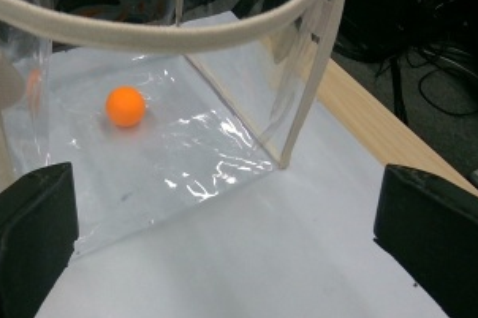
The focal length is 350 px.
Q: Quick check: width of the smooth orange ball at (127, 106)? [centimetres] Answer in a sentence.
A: The smooth orange ball at (127, 106) is approximately 3.9 cm in width.
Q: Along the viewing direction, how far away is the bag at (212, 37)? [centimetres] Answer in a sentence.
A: From the viewpoint of this photo, the bag at (212, 37) is 12.6 cm away.
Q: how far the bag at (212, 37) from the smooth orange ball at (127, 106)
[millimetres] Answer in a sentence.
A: The bag at (212, 37) and the smooth orange ball at (127, 106) sit about 243 mm from each other.
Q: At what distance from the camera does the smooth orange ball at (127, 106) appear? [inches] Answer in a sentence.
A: From the viewpoint of this photo, the smooth orange ball at (127, 106) is 14.0 in away.
